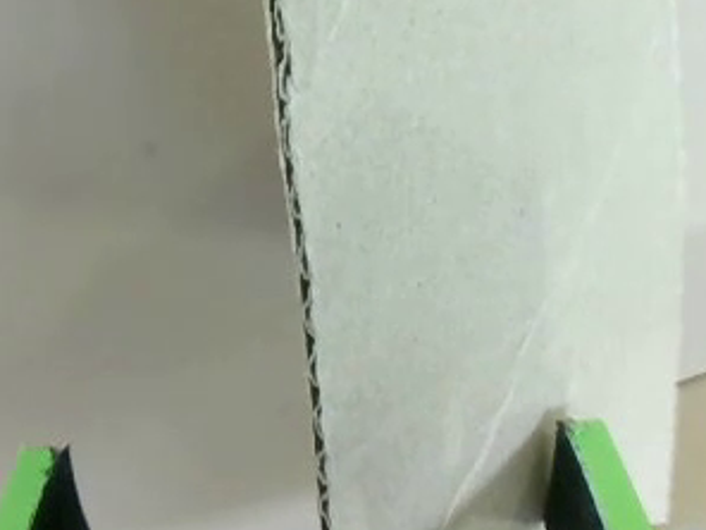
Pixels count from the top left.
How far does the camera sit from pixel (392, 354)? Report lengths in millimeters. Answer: 128 millimeters.
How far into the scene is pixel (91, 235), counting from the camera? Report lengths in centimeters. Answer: 24.5 centimeters.
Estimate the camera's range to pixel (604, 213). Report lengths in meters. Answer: 0.140 meters.
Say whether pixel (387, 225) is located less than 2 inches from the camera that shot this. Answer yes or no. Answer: No.
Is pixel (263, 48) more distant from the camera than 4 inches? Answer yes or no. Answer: Yes.
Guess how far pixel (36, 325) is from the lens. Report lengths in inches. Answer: 9.7 inches.
